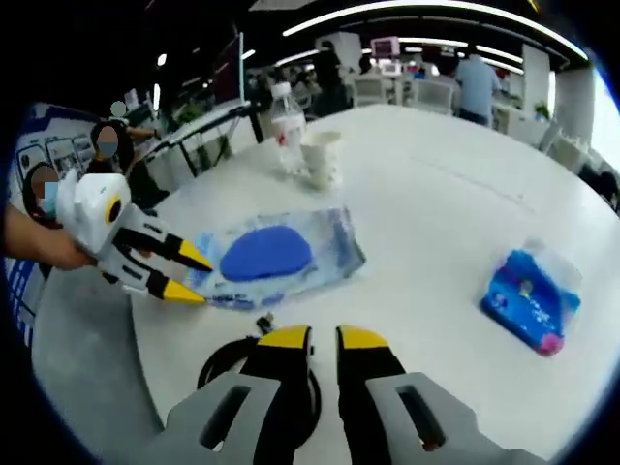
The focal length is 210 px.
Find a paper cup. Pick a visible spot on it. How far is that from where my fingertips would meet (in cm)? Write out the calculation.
Where the fingertips would meet: at (336, 319), depth ≈ 12.8 cm
Paper cup: at (322, 147), depth ≈ 26.8 cm
Forward = object depth − fingertip depth = 26.8 − 12.8 = 14.0 cm
Right of the fingertips ≈ -0.7 cm
Down from the fingertips ≈ -17.8 cm
Total distance = √(forward² + right² + down²) = √(14.0² + (-0.7)² + (-17.8)²) = 22.7 cm
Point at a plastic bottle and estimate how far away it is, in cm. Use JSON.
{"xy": [287, 116], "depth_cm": 30.5}
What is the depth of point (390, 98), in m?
2.600
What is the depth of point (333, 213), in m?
0.271
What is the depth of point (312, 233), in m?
0.255
